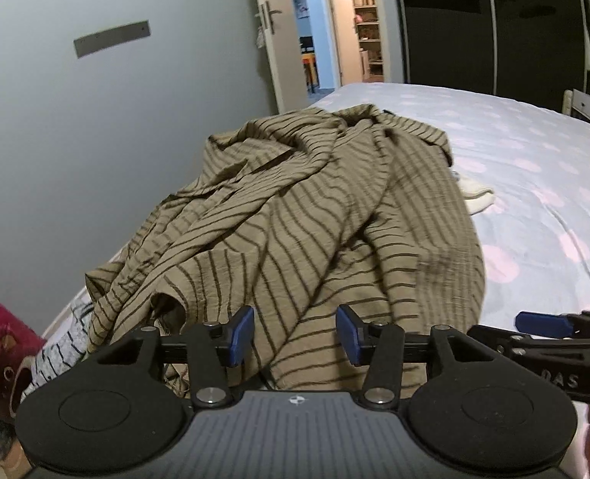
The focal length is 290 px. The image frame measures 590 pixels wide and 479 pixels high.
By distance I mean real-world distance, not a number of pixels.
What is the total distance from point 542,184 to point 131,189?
1.475 meters

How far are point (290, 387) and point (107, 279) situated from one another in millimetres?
213

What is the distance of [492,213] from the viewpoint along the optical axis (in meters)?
0.360

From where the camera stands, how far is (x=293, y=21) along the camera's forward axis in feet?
5.856

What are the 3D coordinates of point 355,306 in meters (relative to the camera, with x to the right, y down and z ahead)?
(0.040, 0.044, 0.182)

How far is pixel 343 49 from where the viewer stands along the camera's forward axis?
297.7cm

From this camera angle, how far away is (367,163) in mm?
283

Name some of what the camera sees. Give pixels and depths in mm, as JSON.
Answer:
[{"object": "grey wall", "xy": [83, 140], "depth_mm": 891}, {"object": "open door", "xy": [286, 58], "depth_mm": 1777}]

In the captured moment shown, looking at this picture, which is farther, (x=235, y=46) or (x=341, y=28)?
(x=341, y=28)

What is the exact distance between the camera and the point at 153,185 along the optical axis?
1285 millimetres

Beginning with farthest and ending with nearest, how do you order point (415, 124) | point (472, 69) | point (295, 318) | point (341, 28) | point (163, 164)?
point (341, 28)
point (472, 69)
point (163, 164)
point (415, 124)
point (295, 318)

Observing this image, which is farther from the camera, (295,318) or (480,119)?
(480,119)

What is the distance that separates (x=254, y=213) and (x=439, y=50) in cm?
232.7

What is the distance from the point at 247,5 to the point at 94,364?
2116mm

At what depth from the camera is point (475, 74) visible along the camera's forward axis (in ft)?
5.348

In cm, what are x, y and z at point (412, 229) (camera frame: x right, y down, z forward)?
(10.0, -0.8, 23.3)

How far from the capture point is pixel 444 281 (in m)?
0.207

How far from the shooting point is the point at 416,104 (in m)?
0.866
